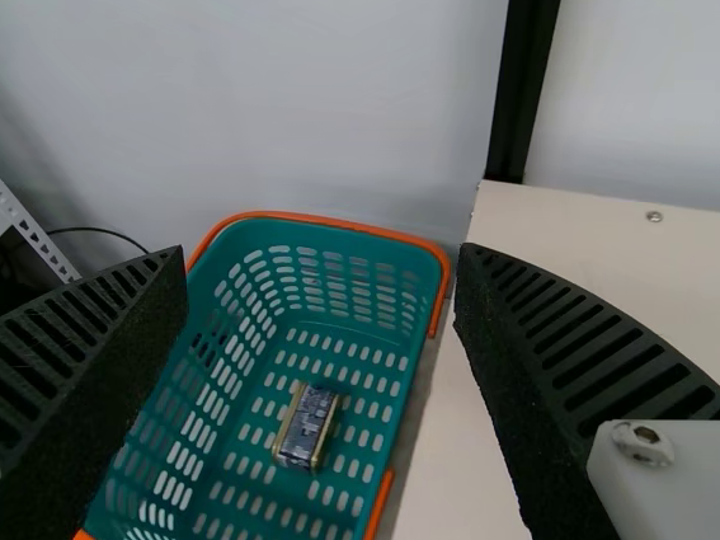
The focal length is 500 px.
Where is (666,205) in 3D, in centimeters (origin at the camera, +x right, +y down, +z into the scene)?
(30.3, -6.4, 49.2)

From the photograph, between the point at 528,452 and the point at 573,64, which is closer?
the point at 528,452

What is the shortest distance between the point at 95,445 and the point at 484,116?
19.92 inches

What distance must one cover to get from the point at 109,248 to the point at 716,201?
1.038 metres

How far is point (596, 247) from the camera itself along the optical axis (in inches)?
18.34

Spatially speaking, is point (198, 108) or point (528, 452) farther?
point (198, 108)

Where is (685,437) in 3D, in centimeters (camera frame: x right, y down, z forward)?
(4.5, 2.3, 6.9)

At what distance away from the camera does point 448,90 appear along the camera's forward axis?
20.20 inches

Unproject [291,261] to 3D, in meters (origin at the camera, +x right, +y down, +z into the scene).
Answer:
(-0.086, -0.012, 0.623)

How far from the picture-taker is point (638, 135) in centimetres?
48.7

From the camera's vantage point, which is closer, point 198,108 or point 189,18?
point 189,18

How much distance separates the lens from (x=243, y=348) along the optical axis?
0.619m

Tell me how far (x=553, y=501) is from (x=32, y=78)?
868 mm

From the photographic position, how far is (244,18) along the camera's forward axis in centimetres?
52.1

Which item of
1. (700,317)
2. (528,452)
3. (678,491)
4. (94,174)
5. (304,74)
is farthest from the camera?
(94,174)

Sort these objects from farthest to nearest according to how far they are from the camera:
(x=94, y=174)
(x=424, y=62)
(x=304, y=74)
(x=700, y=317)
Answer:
(x=94, y=174) > (x=304, y=74) > (x=424, y=62) > (x=700, y=317)

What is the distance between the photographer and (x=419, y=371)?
0.446 meters

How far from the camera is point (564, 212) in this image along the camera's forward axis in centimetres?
49.4

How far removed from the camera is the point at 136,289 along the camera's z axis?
10.9cm

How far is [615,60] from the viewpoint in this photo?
0.440 metres

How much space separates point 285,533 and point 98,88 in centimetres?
62.6

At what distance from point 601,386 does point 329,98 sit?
21.08 inches

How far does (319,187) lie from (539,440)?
24.62 inches
